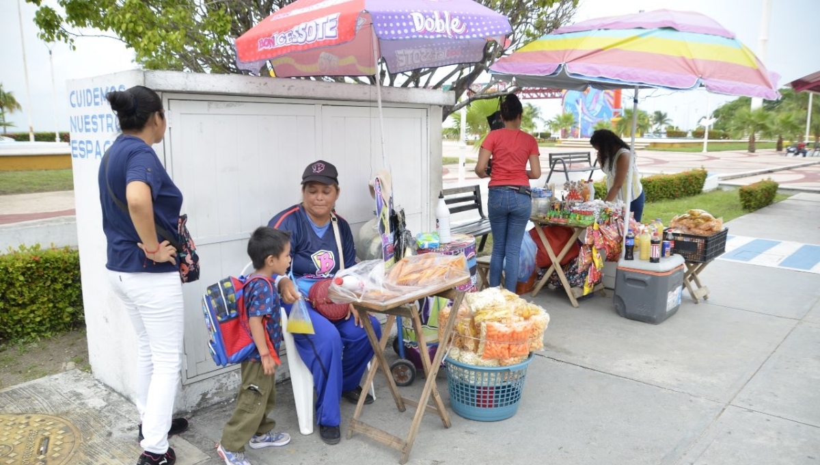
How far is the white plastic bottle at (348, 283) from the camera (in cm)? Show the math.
Opposite edges: (334, 277), (363, 288)
True size ~ 16.8 cm
Size in pixels = sqrt((363 - 334)**2 + (288 - 277)**2) = 31 px
Focal length ~ 590 px
Depth = focal length * true size / size in pixels = 590 * 16.8 / 31 = 319.7 cm
